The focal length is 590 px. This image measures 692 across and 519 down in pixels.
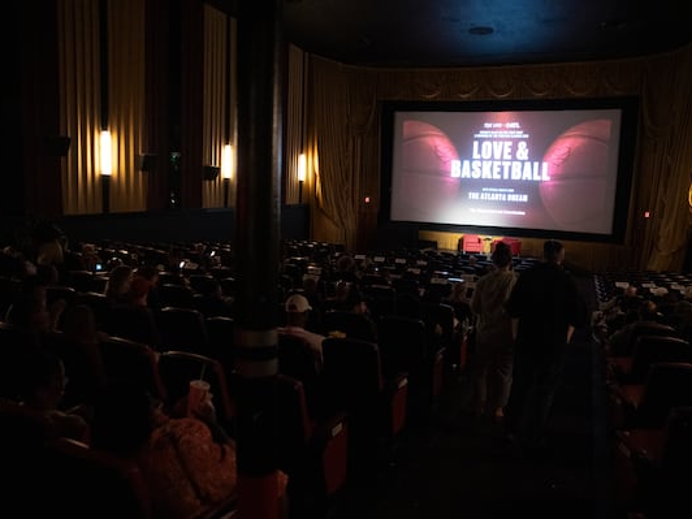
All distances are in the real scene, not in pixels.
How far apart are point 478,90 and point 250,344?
53.2 feet

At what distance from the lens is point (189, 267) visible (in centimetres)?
757

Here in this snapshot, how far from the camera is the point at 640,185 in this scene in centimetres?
1525

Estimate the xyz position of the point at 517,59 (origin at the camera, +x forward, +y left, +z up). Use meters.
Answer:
(15.79, -4.63, 5.42)

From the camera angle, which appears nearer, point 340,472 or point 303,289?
point 340,472

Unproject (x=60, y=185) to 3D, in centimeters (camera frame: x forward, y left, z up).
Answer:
(974, 473, 123)

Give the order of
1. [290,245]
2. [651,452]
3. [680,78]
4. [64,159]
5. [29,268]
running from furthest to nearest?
[680,78] > [290,245] > [64,159] > [29,268] > [651,452]

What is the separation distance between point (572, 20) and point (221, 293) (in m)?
10.1

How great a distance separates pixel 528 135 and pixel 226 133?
26.7ft

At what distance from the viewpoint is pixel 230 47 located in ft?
45.4

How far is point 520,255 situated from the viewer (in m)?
16.3

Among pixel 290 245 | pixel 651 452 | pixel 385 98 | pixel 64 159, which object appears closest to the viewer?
pixel 651 452

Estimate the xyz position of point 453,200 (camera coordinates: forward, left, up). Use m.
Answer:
(17.07, -3.14, 1.71)

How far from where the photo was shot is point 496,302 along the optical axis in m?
4.26

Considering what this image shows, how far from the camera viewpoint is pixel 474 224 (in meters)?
16.9

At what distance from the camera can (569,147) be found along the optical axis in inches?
619

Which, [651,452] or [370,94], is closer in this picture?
[651,452]

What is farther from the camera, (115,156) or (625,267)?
(625,267)

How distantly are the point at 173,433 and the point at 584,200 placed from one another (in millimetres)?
15617

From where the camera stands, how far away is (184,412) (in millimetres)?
2685

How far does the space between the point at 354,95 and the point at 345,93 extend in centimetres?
31

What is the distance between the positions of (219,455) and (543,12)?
11.9m

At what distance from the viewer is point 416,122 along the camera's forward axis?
57.6 ft
